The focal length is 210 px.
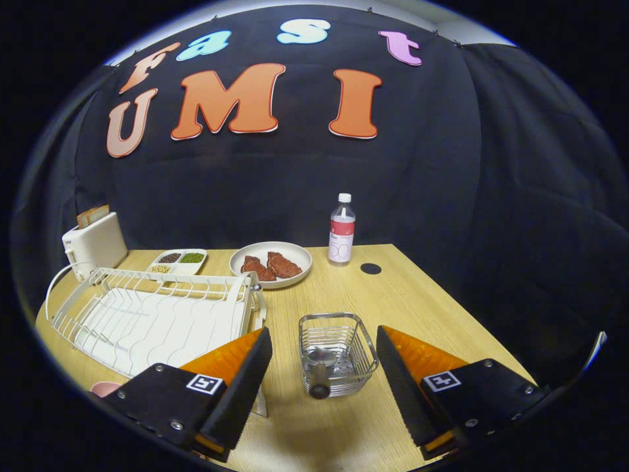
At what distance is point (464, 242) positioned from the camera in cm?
67.4

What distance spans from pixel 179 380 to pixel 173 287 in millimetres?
404

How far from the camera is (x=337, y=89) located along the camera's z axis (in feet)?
1.658

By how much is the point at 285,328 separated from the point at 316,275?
0.609 feet

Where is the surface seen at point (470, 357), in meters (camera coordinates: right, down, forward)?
(0.236, 0.209, 0.207)

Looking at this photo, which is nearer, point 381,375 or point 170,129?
point 381,375

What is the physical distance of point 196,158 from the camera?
54.2cm

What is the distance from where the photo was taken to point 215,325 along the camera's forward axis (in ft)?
0.963

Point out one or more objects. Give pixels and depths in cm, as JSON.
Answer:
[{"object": "bottle", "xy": [342, 229], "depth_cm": 47.2}]

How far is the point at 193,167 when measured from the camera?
1.809 feet

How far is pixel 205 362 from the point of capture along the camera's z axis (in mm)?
86

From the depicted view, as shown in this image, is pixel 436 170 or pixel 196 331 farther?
pixel 436 170

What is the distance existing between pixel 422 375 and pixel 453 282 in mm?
862

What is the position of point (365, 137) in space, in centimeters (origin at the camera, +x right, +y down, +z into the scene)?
(15.3, -34.9, 58.1)

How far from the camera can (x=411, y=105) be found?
1.771ft

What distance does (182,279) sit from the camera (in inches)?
12.89

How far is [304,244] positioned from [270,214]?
159 mm

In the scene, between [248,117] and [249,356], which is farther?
[248,117]
